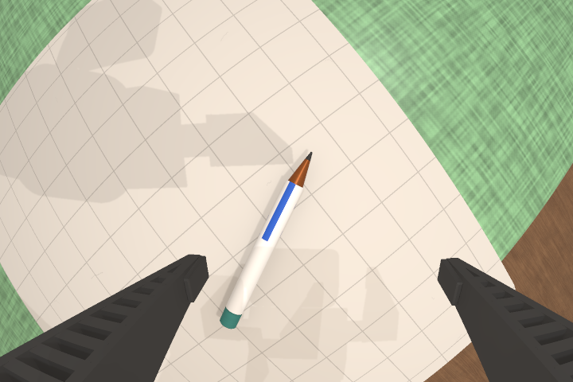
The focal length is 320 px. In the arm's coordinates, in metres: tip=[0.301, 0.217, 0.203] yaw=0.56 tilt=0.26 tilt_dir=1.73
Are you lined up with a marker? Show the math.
Marker: pixel (265, 245)
Where the gripper would land: (305, 219)
Gap right in the image ≈ -0.026 m
Gap up in the image ≈ -0.015 m
Image right, in the arm's axes = (cos(yaw), sin(yaw)) = (cos(0.56), sin(0.56)) = (0.847, 0.531)
Image up, in the arm's axes = (-sin(yaw), cos(yaw)) = (-0.531, 0.847)
Move = gap right × image right + gap up × image up = -0.026 × (0.847, 0.531) + (-0.015) × (-0.531, 0.847) = (-0.014, -0.027) m
Target = tip + move = (0.301, 0.217) + (-0.014, -0.027) = (0.287, 0.190) m
Distance to move = √((-0.014)² + (-0.027)²) = 0.030 m
Lined up (within 0.02 m)? 0.030 ≥ 0.02, so no
